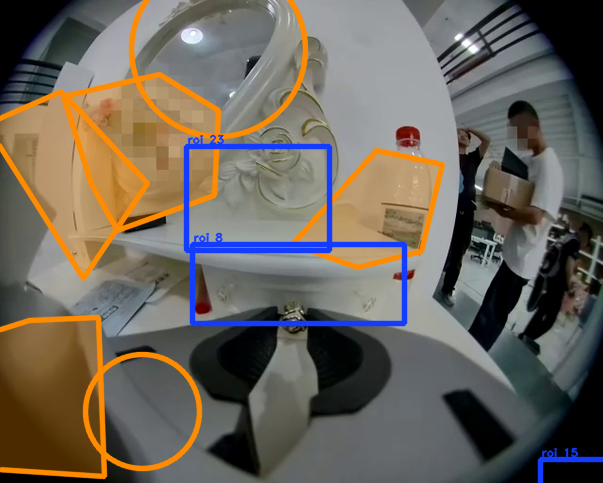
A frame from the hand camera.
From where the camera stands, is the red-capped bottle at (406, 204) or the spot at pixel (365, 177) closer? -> The red-capped bottle at (406, 204).
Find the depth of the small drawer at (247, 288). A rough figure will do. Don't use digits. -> Twelve centimetres.
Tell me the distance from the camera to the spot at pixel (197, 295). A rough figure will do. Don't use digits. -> Sixteen centimetres.
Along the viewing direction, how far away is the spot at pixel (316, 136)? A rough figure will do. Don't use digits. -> Seventeen centimetres.
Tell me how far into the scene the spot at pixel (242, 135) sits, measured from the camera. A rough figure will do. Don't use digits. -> Seventeen centimetres.
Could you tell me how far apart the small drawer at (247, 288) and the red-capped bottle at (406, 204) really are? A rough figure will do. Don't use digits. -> Nineteen centimetres.
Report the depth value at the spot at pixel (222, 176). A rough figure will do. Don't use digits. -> Nineteen centimetres.
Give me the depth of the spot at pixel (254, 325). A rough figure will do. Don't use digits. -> Seven centimetres.
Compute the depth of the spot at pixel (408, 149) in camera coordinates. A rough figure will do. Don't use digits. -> Thirteen centimetres.
